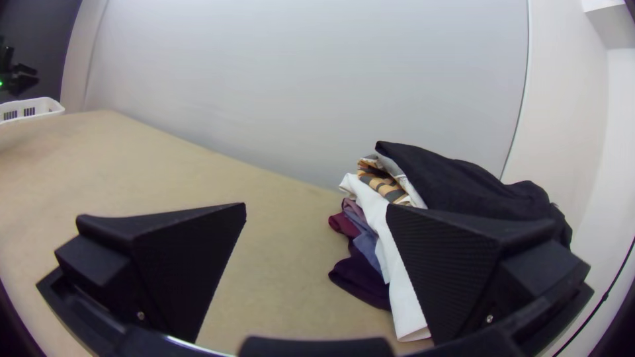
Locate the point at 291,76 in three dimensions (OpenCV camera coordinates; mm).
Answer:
(-72, -201, 583)

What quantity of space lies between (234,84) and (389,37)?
451 millimetres

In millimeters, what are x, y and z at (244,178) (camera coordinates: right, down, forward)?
(-165, 61, 489)

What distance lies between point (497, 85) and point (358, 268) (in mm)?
681

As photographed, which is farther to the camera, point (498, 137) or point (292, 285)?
point (498, 137)

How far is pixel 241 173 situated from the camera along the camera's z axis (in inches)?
20.16

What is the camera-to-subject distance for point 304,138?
611 mm

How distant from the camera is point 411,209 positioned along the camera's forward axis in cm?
8.5

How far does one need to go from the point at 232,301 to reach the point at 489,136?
76.3cm

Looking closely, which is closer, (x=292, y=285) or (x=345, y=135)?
(x=292, y=285)

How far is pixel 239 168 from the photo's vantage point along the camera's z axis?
1.761ft

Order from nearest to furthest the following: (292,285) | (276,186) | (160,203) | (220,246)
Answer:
(220,246) → (292,285) → (160,203) → (276,186)

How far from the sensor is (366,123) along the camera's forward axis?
1.936 feet

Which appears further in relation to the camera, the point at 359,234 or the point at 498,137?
the point at 498,137

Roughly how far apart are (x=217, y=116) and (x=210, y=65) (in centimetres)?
15.8

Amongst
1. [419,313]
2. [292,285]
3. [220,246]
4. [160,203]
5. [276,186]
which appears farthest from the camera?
[276,186]

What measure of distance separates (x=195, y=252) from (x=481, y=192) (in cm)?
25.8

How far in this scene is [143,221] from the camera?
1.98 inches

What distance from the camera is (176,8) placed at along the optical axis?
565 mm

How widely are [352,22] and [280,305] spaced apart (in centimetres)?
63.0

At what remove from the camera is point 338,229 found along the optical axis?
0.380 meters

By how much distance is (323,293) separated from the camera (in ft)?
0.766

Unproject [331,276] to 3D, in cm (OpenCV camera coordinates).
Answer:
(1.7, 16.1, 26.2)
